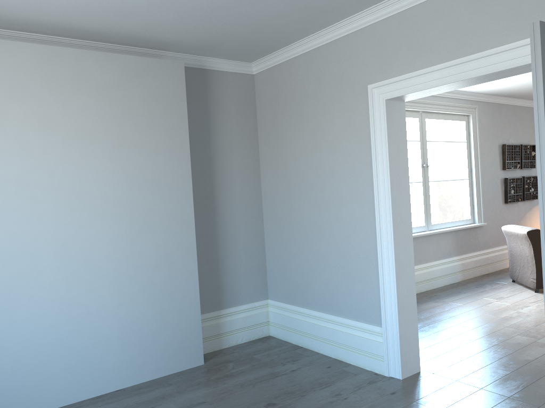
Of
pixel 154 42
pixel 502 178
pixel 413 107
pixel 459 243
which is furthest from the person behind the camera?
pixel 502 178

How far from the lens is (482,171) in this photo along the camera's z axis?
7273 millimetres

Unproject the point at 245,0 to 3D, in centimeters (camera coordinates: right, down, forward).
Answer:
(-18, -134, 315)

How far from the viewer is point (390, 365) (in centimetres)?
355

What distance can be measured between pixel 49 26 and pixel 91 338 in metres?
2.30

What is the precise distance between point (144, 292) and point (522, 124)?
7.09 meters

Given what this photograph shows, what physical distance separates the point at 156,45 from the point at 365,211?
7.26 ft

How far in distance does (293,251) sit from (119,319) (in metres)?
1.65

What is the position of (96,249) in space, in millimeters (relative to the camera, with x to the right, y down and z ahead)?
(-1329, 366, 3554)

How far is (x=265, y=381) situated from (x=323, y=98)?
2338 mm

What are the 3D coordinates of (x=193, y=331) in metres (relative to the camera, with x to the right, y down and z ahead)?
(-0.67, 1.11, 4.01)

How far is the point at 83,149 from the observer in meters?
3.52

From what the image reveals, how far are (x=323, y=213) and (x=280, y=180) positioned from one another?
66cm

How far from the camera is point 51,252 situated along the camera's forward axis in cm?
337

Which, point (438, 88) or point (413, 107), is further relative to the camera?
point (413, 107)

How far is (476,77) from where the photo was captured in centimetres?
288

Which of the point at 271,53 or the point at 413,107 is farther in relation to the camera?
the point at 413,107

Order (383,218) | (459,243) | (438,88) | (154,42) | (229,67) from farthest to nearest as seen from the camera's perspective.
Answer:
(459,243) > (229,67) > (154,42) > (383,218) > (438,88)

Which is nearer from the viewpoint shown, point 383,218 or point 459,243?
point 383,218

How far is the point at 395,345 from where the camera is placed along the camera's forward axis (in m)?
3.51

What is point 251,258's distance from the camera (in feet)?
15.5

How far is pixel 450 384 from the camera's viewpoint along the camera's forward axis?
3342 mm

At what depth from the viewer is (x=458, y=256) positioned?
22.4 ft
